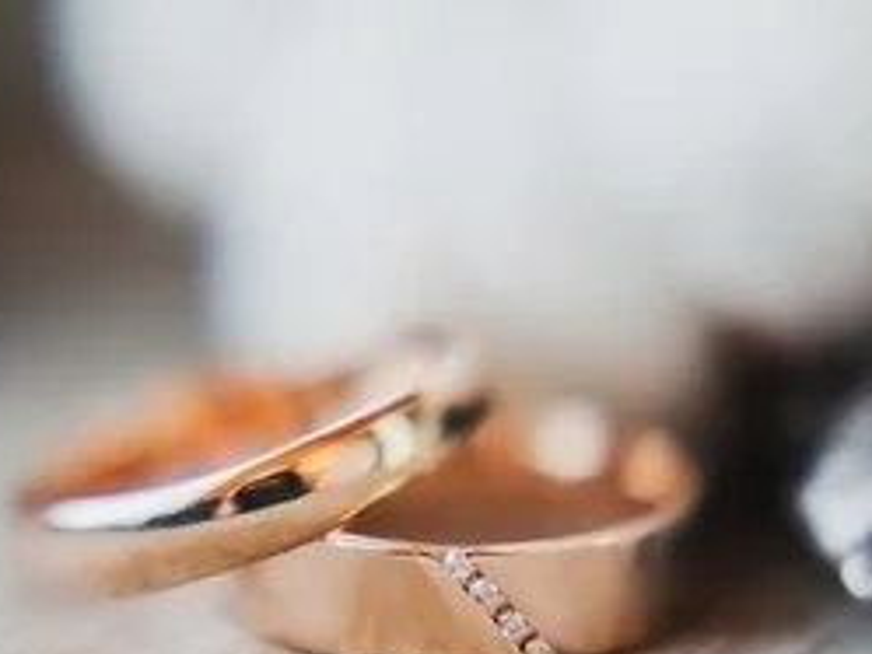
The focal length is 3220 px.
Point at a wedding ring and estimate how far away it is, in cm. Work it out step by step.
Location: (243, 470)
Endpoints: (22, 550), (481, 382)
Size in pixels = sqrt((481 - 22)**2 + (550 - 382)**2) = 489 px
Real size ~ 2.4 cm
Depth = focal length * real size / size in pixels = 3220 * 2.4 / 489 = 15.8 cm
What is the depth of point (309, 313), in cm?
17.3
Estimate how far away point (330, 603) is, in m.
0.153
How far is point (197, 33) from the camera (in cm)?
18.5
